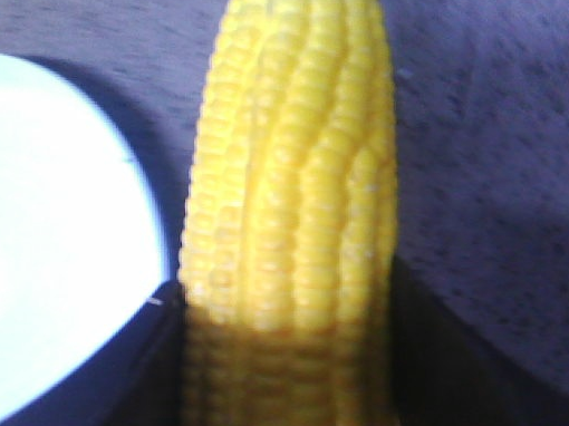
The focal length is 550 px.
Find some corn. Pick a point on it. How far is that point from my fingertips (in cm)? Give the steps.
Where the fingertips would meet: at (292, 319), depth ≈ 11.7 cm
Corn: at (290, 229), depth ≈ 10.1 cm
Forward = object depth - fingertip depth = 10.1 - 11.7 = -1.6 cm
Right of the fingertips ≈ -0.1 cm
Down from the fingertips ≈ -2.1 cm
Total distance = sqrt(forward^2 + right^2 + down^2) = sqrt((-1.6)^2 + (-0.1)^2 + (-2.1)^2) = 2.6 cm
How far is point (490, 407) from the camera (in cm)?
6.8
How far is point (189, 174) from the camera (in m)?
0.206
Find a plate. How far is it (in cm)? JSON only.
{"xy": [45, 248], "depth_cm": 21.7}
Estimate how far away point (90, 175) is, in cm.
21.4
